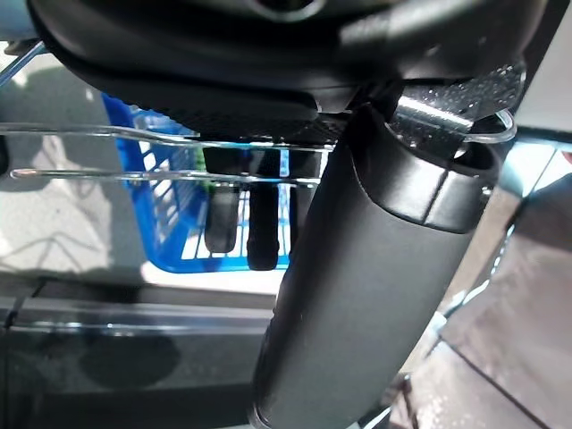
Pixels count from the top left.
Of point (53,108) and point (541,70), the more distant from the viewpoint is point (541,70).
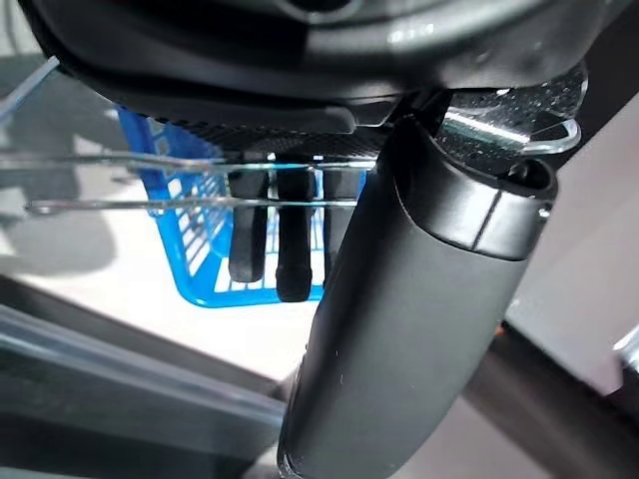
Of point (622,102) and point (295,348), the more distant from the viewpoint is point (295,348).
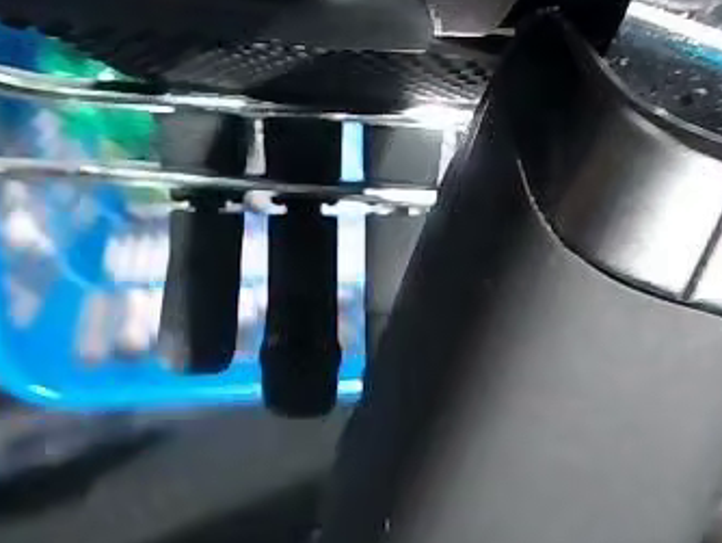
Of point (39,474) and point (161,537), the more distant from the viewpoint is point (161,537).
